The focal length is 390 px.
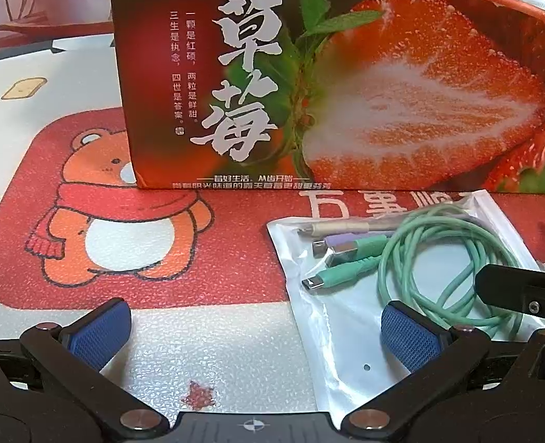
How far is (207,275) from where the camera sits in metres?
0.176

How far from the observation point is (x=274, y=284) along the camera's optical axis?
175 mm

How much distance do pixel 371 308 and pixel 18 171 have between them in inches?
9.00

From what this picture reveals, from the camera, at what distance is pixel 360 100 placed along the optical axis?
182mm

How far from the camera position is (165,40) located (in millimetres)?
152

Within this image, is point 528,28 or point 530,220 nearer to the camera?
point 528,28

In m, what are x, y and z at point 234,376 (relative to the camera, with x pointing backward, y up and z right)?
(-0.142, -0.060, -0.014)

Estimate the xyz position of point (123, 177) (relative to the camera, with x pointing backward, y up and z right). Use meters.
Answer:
(-0.219, 0.026, -0.089)

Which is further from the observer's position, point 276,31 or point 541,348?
point 276,31

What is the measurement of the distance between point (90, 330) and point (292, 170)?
13.8cm

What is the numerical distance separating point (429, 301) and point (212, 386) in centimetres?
10.2

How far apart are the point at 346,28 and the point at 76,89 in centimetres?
25.6

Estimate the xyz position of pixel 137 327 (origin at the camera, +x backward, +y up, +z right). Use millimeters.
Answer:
(-152, -45, -56)

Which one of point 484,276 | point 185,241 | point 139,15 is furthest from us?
point 185,241

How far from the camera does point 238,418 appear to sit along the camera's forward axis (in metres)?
0.062

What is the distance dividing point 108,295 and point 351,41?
0.158m

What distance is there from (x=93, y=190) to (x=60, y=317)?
3.42 inches

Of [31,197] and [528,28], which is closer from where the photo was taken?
[528,28]

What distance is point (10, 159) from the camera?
0.224 metres

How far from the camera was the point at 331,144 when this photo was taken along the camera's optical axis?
7.88 inches

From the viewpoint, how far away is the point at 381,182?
22.4 centimetres

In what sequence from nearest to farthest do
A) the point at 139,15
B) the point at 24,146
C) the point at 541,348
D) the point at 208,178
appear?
1. the point at 541,348
2. the point at 139,15
3. the point at 208,178
4. the point at 24,146

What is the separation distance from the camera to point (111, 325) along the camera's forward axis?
123mm
